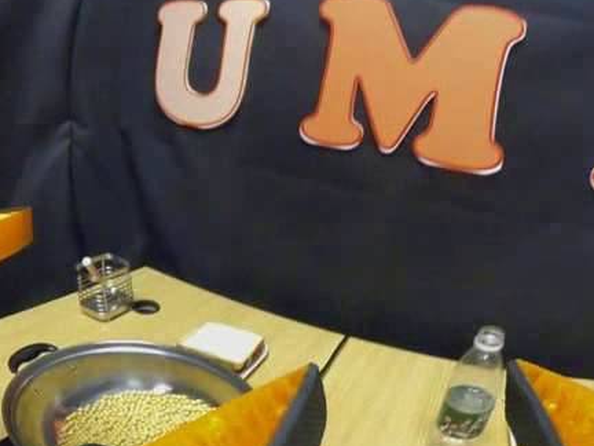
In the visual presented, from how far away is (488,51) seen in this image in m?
0.623

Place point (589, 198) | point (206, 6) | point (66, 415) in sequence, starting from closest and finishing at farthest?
point (66, 415), point (589, 198), point (206, 6)

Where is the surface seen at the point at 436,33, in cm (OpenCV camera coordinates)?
(21.4, -35.0, 65.2)

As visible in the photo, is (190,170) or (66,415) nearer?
(66,415)

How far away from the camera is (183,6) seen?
80.6 cm

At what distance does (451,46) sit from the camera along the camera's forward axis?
25.43 inches

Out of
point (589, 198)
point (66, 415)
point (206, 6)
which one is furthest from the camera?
point (206, 6)

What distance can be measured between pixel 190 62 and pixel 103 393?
2.188ft

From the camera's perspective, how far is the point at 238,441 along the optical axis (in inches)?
4.03

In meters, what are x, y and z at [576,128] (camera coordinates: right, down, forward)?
(0.423, -0.167, 0.587)

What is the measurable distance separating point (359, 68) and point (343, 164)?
0.188 m

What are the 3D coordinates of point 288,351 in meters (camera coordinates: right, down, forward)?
(-0.022, 0.243, 0.738)

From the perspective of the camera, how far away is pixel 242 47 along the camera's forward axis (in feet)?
2.509

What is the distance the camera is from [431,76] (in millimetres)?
671

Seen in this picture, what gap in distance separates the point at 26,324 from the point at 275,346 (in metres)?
0.479

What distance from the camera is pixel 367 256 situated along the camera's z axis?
2.551ft

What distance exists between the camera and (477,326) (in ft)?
2.350

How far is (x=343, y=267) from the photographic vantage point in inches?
31.55

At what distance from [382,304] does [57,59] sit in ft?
2.841

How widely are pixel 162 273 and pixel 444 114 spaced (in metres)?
0.721

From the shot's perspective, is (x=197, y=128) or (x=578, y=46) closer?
(x=578, y=46)

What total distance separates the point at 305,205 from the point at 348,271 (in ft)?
0.500
